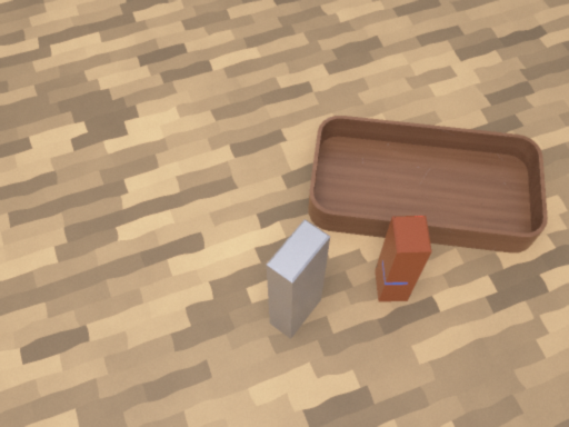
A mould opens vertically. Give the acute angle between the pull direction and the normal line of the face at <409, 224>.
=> approx. 0 deg
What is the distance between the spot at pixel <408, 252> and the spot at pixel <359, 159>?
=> approx. 0.096 m
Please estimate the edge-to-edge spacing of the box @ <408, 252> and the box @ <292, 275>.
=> approx. 0.027 m
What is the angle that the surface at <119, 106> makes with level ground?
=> approx. 0 deg
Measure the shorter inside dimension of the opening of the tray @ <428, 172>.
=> approx. 0.055 m
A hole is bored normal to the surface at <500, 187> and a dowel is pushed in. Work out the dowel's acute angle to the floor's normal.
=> approx. 0 deg
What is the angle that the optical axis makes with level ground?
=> approx. 61 deg
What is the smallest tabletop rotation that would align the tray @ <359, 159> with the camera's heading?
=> approx. 82 deg
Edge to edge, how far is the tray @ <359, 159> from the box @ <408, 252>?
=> approx. 0.016 m
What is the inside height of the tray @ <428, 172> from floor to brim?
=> approx. 0.016 m
